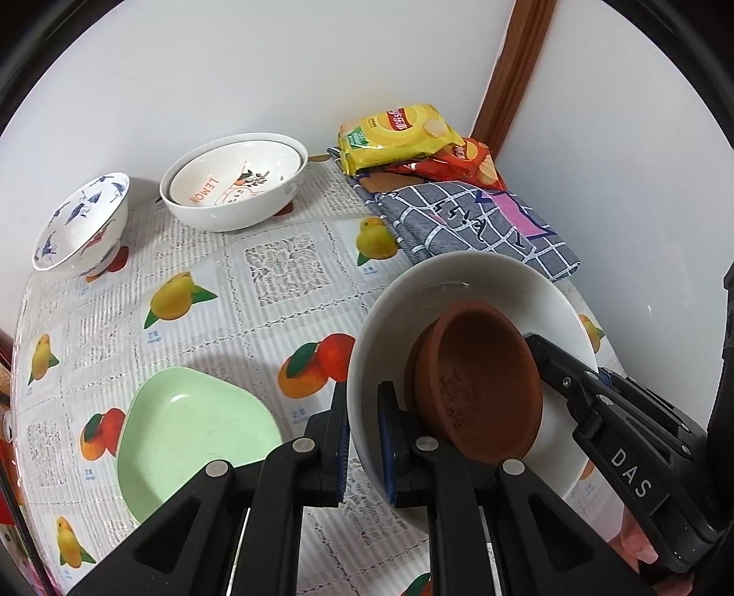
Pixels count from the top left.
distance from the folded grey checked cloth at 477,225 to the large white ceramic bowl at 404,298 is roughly 29.2 cm
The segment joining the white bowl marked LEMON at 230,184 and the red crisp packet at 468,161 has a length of 37.3 cm.
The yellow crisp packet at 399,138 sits 34.7 cm from the camera.
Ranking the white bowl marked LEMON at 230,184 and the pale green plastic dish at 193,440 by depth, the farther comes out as the white bowl marked LEMON.
